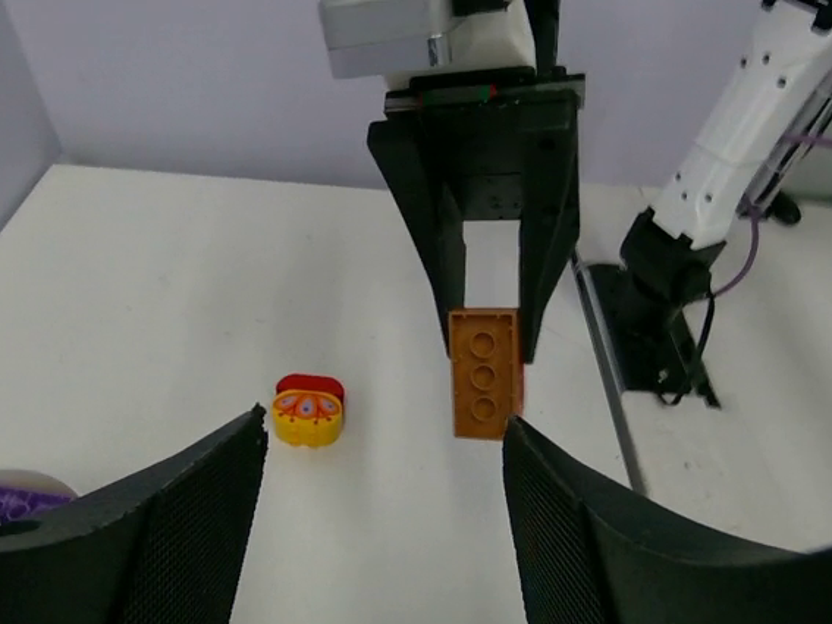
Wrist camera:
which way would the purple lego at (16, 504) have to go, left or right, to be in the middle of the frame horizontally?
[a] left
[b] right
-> b
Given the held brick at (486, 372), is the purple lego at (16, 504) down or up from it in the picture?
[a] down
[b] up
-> a
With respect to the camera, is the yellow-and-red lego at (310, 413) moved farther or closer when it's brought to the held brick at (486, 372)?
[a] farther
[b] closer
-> b
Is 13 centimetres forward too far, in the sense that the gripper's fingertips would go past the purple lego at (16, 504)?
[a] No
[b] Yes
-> b
